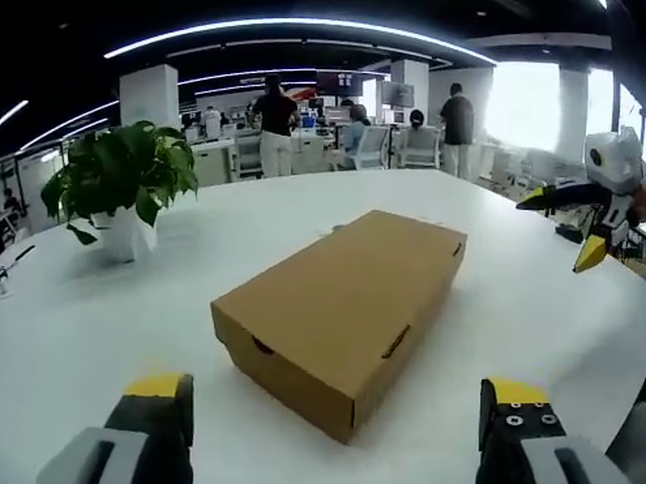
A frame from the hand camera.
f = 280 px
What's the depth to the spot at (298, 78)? Approx. 5.54 m.
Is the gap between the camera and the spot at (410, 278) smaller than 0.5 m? Yes.
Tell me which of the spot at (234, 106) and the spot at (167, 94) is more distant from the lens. The spot at (234, 106).
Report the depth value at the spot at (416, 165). Approx. 3.06 m.
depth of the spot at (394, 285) Approx. 0.25 m.
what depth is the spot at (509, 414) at Approx. 0.06 m.
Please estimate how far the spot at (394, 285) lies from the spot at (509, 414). Approx. 0.19 m.
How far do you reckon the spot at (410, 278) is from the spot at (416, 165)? Approx. 3.14 m.
